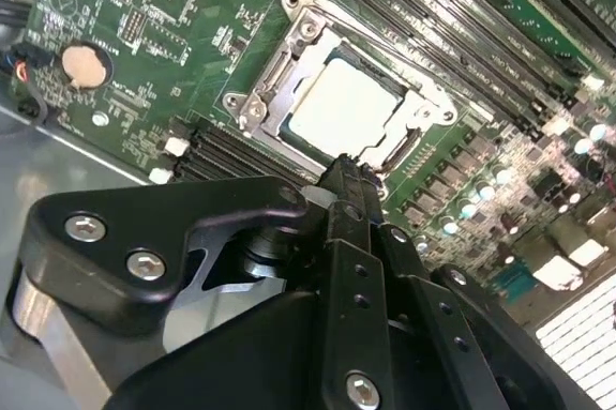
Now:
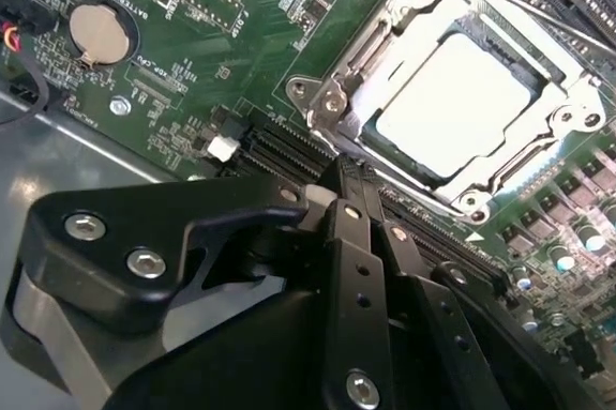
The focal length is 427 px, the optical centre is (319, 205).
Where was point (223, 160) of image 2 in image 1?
[177, 155]
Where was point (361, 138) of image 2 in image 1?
[280, 136]
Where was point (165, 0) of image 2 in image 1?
[131, 41]
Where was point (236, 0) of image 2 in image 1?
[181, 40]
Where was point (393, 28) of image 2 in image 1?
[292, 55]
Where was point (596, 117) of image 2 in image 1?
[451, 114]
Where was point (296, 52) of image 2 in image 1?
[227, 75]
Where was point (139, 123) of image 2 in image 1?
[115, 131]
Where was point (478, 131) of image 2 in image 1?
[364, 127]
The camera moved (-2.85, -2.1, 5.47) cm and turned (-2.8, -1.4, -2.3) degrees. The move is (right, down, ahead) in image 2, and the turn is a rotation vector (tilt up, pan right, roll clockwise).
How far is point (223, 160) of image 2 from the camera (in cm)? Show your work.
Match in image 1: (177, 155)
Lens distortion: small
Without the rotation = (177, 155) rotated by (2.8, 1.4, 2.3) degrees = (190, 129)
Parallax in x = 190 - 223 = -33 px
Pixels from centre = 190 - 319 = -129 px
Depth = (focal length · move right - pixels from centre · move ahead) / parallax = (427 · (-2.85) - (-129) · 5.47) / (-33) = (-1216.95 - (-705.63)) / (-33) = -511.32 / (-33) = 15.5 cm
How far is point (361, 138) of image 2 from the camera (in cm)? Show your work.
Match in image 1: (280, 136)
Lens distortion: small
Without the rotation = (280, 136) rotated by (2.8, 1.4, 2.3) degrees = (293, 113)
Parallax in x = 293 - 361 = -68 px
Pixels from centre = 293 - 319 = -26 px
Depth = (focal length · move right - pixels from centre · move ahead) / parallax = (427 · (-2.85) - (-26) · 5.47) / (-68) = (-1216.95 - (-142.22)) / (-68) = -1074.73 / (-68) = 15.8 cm
